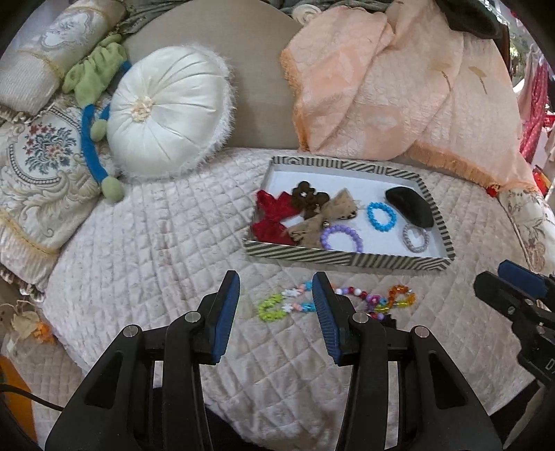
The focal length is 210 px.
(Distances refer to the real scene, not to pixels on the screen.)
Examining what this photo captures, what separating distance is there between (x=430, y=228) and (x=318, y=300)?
0.344 m

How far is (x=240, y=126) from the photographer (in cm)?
54.6

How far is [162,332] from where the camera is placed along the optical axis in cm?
7.0

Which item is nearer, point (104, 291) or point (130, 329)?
point (130, 329)

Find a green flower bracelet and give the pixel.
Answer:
(272, 308)

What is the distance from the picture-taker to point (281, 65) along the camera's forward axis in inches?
16.58

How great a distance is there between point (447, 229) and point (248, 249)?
0.328m

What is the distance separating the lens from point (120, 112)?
1.303ft

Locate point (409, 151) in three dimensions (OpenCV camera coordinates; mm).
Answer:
(336, -189, 435)

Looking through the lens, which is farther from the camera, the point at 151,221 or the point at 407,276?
the point at 151,221

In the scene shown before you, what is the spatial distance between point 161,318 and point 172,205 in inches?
9.45

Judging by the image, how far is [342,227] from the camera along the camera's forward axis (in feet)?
1.075

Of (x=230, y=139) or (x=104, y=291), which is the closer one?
(x=104, y=291)

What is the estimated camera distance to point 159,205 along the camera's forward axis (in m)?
0.402

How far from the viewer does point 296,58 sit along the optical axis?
0.396 meters

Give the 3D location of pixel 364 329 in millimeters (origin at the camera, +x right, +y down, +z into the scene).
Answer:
(33, 38, 68)

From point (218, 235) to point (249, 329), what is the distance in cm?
16.8

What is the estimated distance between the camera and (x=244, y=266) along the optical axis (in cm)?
30.1
